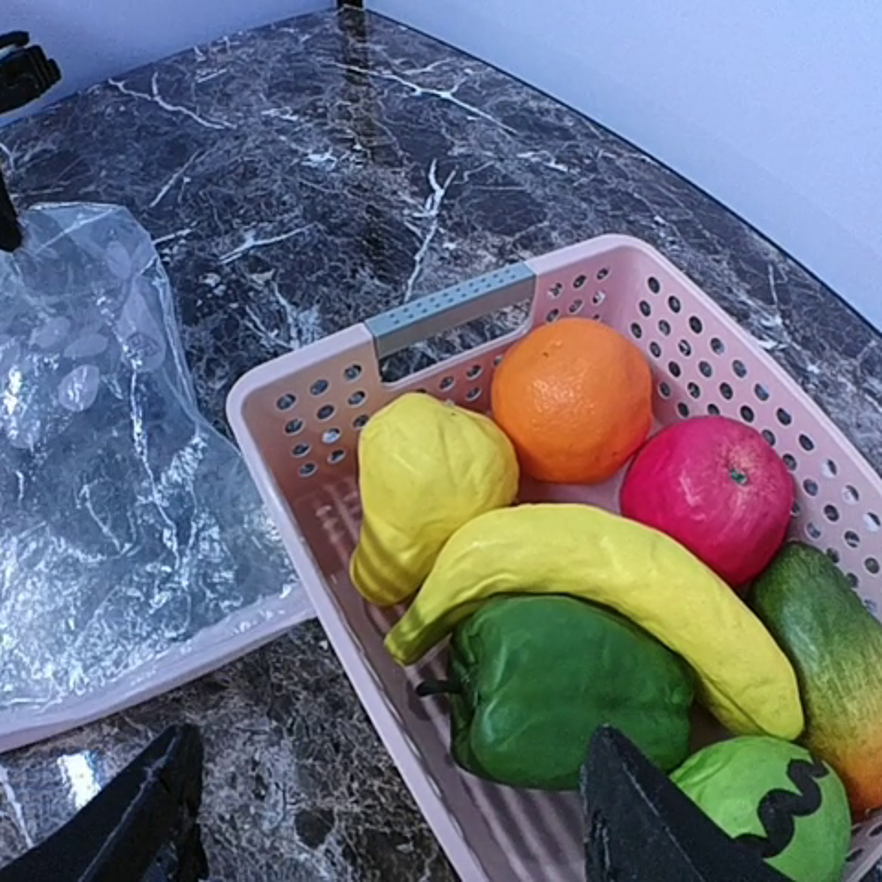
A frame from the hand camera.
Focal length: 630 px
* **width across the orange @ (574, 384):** 6.9 centimeters.
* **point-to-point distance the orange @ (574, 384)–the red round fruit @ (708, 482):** 6.7 centimeters.
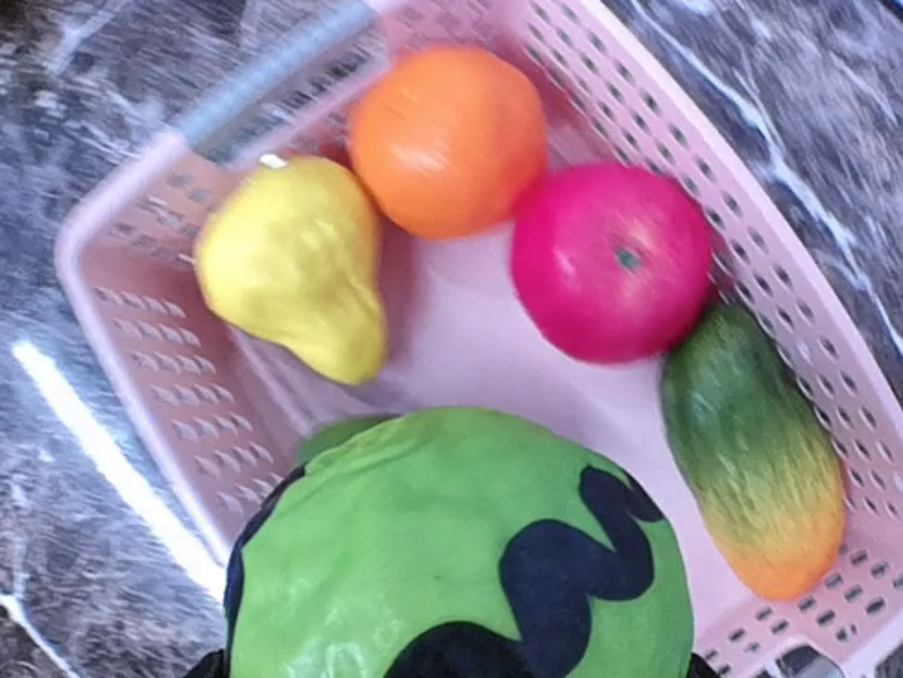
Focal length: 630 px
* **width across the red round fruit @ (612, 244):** 6.9 centimeters.
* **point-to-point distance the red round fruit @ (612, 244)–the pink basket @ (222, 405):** 16.1 centimeters.
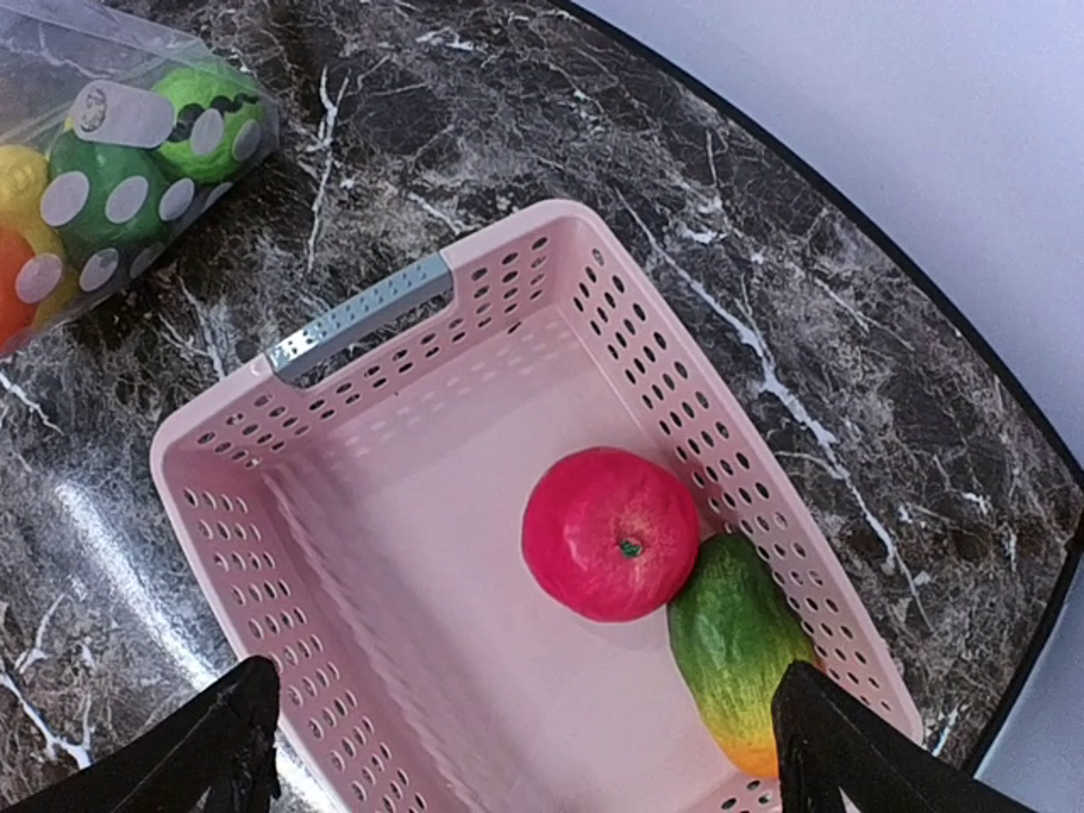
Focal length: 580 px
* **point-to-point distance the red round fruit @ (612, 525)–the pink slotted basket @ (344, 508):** 13.6 centimeters.
